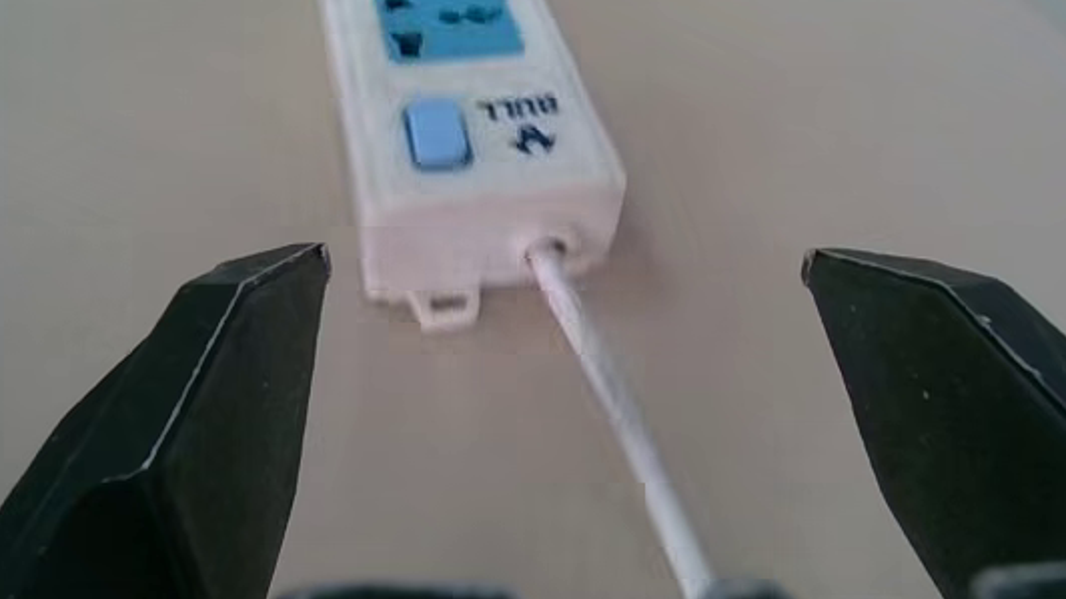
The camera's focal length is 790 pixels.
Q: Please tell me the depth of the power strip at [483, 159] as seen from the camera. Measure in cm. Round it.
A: ~17 cm
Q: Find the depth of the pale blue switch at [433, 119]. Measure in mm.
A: ~169 mm
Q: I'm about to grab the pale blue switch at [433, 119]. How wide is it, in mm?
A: ~12 mm
